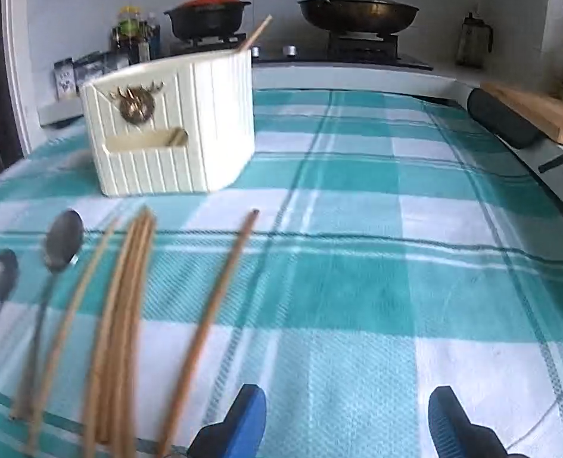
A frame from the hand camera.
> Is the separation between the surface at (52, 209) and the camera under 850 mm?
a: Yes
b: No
a: Yes
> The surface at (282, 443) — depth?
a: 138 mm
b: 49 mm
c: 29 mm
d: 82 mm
a: 138 mm
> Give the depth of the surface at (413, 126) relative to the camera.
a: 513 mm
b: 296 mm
a: 513 mm
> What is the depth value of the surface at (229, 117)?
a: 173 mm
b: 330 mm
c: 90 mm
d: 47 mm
b: 330 mm
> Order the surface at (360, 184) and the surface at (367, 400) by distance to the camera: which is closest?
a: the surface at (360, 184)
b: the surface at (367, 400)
b: the surface at (367, 400)
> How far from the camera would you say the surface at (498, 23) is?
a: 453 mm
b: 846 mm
b: 846 mm
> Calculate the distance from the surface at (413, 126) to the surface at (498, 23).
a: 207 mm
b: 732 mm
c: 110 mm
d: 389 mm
b: 732 mm
